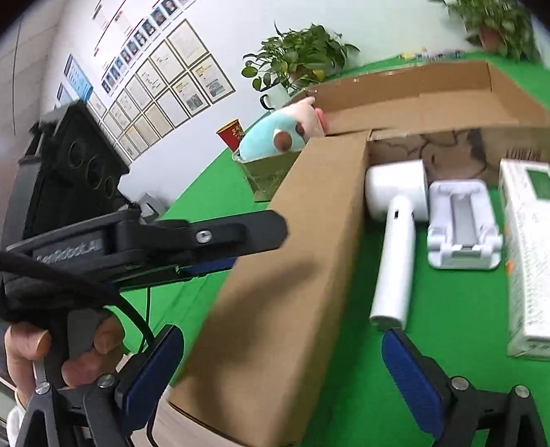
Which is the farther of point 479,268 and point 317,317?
point 479,268

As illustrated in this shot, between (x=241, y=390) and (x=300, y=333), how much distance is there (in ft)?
0.145

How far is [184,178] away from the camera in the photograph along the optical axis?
2461mm

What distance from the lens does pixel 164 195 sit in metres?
2.883

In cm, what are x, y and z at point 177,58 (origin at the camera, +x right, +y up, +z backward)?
(-69.6, 121.4, -145.7)

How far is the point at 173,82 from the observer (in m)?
1.631

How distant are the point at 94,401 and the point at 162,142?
8.287 ft

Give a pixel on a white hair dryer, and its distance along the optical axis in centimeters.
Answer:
(397, 233), 18.0 centimeters

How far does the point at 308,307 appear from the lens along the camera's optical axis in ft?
0.443

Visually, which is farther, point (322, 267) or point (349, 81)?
point (349, 81)

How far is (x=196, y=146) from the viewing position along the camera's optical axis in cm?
207.1

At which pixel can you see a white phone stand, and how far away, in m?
[463, 227], 0.168 m

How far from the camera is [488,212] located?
170 millimetres

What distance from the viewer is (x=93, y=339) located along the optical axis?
101mm

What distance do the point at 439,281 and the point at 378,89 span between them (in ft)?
1.590

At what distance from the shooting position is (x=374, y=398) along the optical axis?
0.131m

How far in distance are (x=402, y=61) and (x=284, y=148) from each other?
956 mm

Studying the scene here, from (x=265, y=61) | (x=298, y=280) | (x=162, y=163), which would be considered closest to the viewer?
(x=298, y=280)

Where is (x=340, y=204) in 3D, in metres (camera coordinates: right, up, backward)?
(0.049, 0.015, -0.187)
